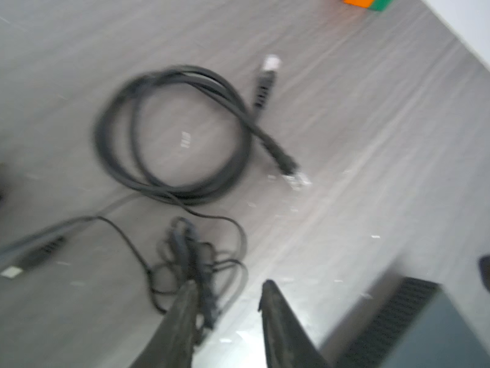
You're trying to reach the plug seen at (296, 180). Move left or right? right
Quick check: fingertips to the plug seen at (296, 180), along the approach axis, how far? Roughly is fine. 0.08 metres
